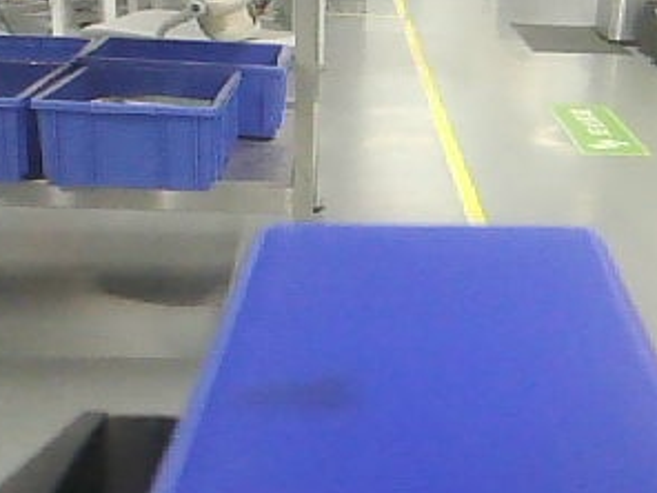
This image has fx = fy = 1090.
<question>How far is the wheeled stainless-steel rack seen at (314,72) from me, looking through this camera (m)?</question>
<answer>2.13</answer>
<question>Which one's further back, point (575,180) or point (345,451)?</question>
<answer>point (575,180)</answer>
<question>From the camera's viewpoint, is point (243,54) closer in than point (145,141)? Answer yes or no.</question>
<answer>No.</answer>
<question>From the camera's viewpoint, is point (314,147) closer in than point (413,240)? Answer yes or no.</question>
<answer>No.</answer>
